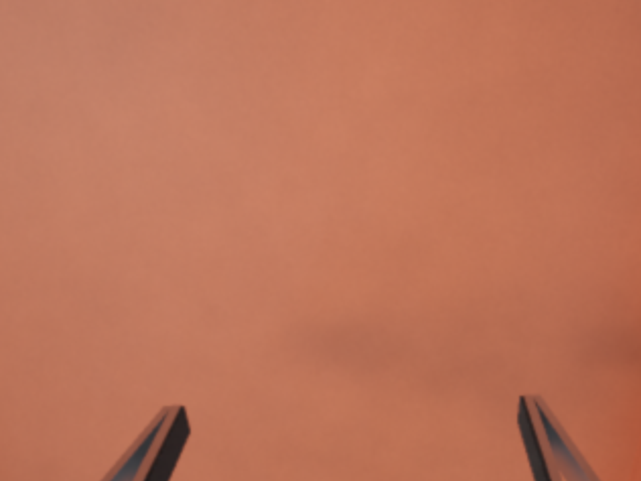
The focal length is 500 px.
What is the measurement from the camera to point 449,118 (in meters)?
0.10

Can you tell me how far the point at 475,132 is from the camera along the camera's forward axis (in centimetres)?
9.8

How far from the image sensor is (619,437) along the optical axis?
12.5 cm

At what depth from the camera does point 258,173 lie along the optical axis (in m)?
0.11

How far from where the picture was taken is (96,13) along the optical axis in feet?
0.33

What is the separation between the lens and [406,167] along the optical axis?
4.09 inches

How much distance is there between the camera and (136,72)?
0.10m

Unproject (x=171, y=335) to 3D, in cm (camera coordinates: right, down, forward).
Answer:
(-3.5, 2.2, 13.2)

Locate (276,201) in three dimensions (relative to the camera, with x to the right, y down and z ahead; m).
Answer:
(-0.009, -0.009, 0.112)

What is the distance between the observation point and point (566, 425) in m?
0.13

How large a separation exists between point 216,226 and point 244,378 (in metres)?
0.04

